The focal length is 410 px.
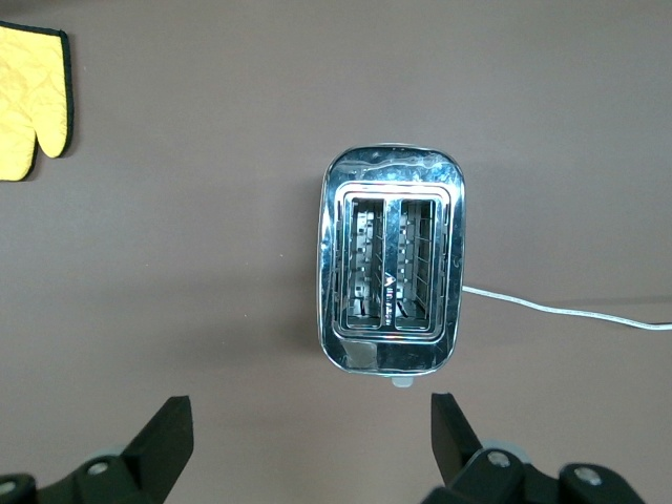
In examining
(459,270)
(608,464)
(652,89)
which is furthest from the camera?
(608,464)

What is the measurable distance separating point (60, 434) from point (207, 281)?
1.163 ft

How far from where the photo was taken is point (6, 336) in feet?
2.107

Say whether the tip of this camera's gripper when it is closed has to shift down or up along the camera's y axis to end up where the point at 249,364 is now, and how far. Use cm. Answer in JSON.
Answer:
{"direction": "down", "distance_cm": 11.4}

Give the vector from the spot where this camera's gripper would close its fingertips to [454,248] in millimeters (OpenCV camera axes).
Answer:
(133, -65, 267)

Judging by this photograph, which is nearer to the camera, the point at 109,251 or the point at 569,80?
the point at 569,80

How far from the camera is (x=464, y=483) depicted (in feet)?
0.314

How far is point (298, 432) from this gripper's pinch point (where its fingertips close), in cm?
53.0

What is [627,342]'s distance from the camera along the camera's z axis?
0.607 metres

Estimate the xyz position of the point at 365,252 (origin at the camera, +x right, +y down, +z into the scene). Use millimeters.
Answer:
(36, -2, 538)

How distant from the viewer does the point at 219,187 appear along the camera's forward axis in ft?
2.016

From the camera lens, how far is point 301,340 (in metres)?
0.629

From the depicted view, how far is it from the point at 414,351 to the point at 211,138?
1.397ft

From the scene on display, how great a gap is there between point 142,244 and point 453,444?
0.613 meters

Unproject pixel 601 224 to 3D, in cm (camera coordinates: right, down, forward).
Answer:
(38.8, -4.4, 59.5)

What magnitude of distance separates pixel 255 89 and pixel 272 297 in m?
0.313

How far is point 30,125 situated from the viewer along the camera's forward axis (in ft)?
1.994

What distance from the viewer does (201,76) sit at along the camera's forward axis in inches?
23.70

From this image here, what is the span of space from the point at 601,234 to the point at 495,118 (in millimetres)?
233

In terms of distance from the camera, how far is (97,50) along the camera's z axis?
605 mm

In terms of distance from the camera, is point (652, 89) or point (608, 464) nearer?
point (652, 89)

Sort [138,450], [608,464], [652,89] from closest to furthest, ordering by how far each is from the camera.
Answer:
[138,450] < [652,89] < [608,464]

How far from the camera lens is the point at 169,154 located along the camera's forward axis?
2.013 feet

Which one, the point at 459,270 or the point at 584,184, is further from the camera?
the point at 584,184

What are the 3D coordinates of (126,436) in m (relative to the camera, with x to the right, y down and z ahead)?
(-0.343, 0.296, 0.652)

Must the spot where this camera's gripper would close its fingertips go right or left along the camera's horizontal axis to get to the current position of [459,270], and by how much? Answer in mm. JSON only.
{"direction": "right", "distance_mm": 140}

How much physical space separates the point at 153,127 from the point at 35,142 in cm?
18.4
